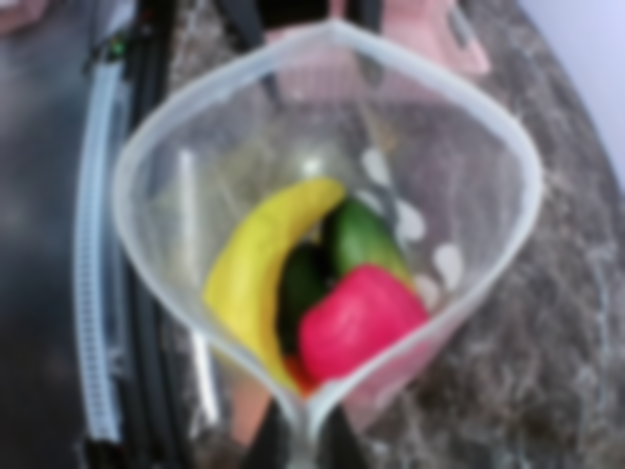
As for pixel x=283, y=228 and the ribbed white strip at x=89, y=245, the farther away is the ribbed white strip at x=89, y=245.
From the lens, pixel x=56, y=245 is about 348 millimeters away.
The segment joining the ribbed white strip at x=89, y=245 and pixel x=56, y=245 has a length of 57 millimeters.
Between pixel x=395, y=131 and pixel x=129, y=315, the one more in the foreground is pixel x=395, y=131.
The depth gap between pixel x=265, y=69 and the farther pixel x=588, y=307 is 192 millimeters.
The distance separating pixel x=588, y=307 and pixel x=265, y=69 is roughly 488 millimeters.
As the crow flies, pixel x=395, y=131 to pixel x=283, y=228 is 82 millimeters.
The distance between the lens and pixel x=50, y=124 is 398 millimeters.
